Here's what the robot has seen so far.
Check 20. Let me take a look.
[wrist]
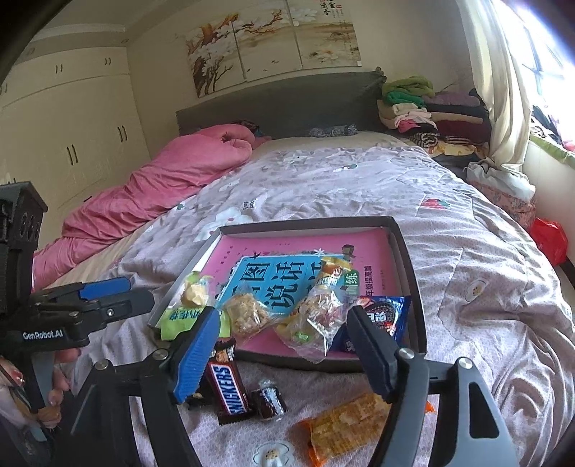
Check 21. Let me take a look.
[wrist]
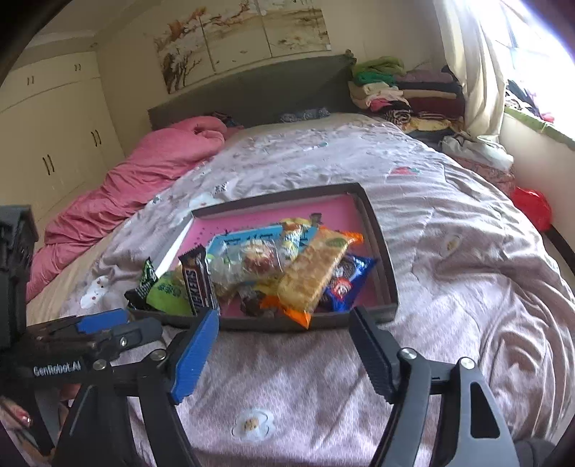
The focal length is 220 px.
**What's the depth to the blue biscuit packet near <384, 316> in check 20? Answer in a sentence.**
Seen from the camera, the blue biscuit packet near <384, 316> in check 20 lies at a depth of 182 mm.

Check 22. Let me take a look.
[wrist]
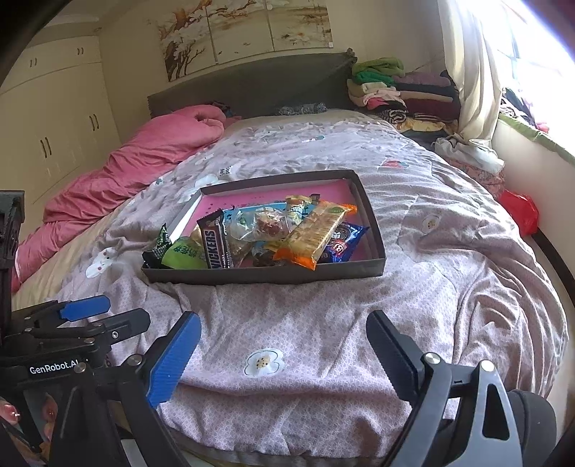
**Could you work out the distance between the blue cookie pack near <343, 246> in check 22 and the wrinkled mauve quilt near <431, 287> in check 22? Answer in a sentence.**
The 3D distance between the blue cookie pack near <343, 246> in check 22 and the wrinkled mauve quilt near <431, 287> in check 22 comes to 109 mm.

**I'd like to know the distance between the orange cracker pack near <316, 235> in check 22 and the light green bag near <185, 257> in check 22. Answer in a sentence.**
The distance separating the orange cracker pack near <316, 235> in check 22 and the light green bag near <185, 257> in check 22 is roughly 167 mm.

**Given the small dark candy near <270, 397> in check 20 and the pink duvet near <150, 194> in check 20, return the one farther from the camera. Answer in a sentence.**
Of the small dark candy near <270, 397> in check 20 and the pink duvet near <150, 194> in check 20, the one sitting further away is the pink duvet.

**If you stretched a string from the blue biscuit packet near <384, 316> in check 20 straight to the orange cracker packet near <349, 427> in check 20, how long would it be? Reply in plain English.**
Straight-line distance, the blue biscuit packet near <384, 316> in check 20 to the orange cracker packet near <349, 427> in check 20: 104 mm.

